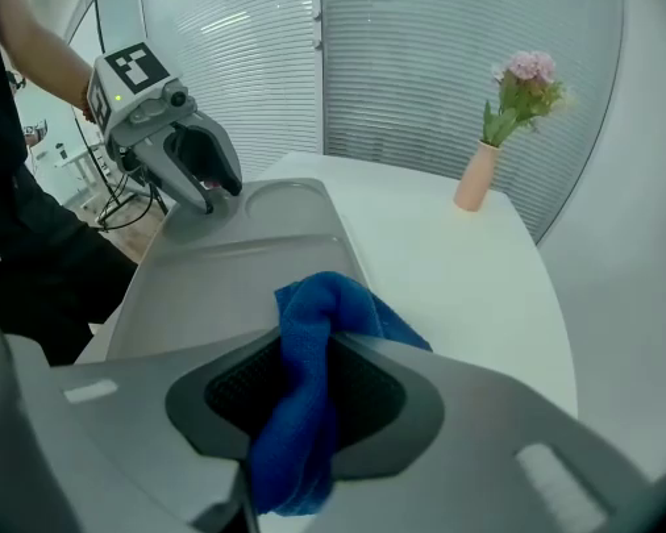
- Find a blue cloth and give the pixel.
- (315, 338)
